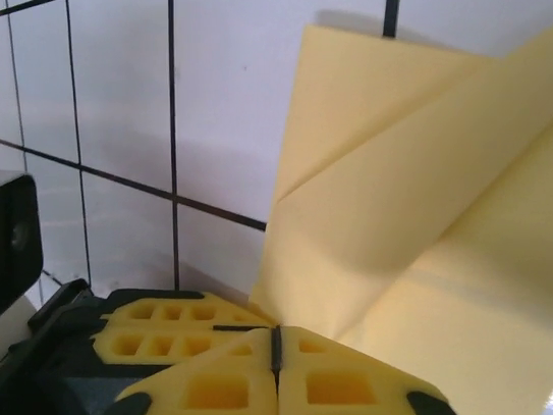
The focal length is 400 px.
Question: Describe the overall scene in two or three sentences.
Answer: A gripper with yellow and black fingers reaches in from the bottom of the view, its tips at the edge of a folded pale-yellow sheet. The sheet lies on a white surface marked with a grid of black lines. Part of a dark object shows at the left edge.

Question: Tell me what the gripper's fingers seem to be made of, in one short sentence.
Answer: They seem to be made of molded or printed plastic.

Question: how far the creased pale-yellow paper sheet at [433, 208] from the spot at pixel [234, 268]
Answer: approximately 0.09m

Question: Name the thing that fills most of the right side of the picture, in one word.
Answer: Paper

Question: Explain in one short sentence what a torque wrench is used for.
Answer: A torque wrench is used to tighten a bolt or nut to a specific torque.

